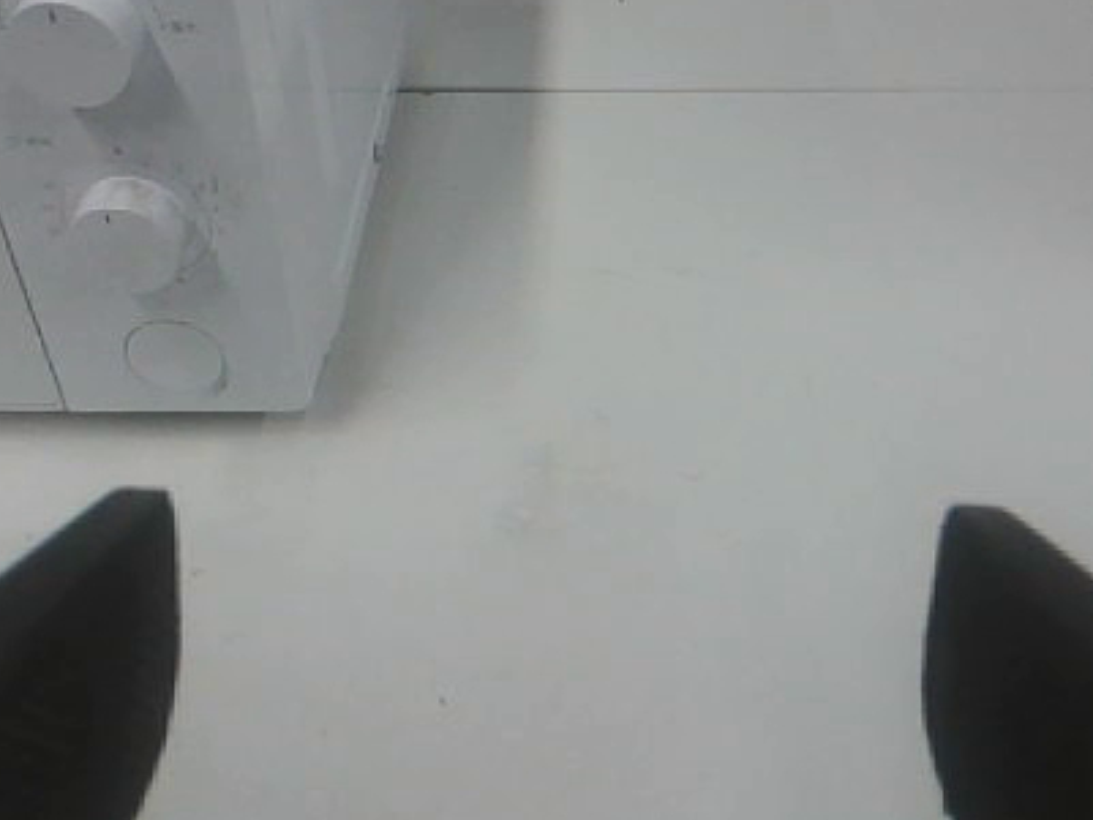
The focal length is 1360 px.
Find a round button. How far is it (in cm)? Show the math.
Position in the image: (170, 355)
Edge pixels: (126, 358), (224, 358)
Apparent size = 224 - 126 = 98 px
True size ≈ 3.5 cm
Distance from the camera = focal length × true size / apparent size = 1360 × 3.5 / 98 = 48.6 cm
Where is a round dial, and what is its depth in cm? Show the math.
Position in the image: (134, 227)
Edge pixels: (87, 190), (176, 278)
Apparent size = √((176 - 87)² + (278 - 190)²) = 125 px
True size ≈ 3.9 cm
Distance from the camera = focal length × true size / apparent size = 1360 × 3.9 / 125 = 42.4 cm
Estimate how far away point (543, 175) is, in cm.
62.5
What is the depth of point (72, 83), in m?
0.396
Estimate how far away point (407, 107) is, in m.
0.671
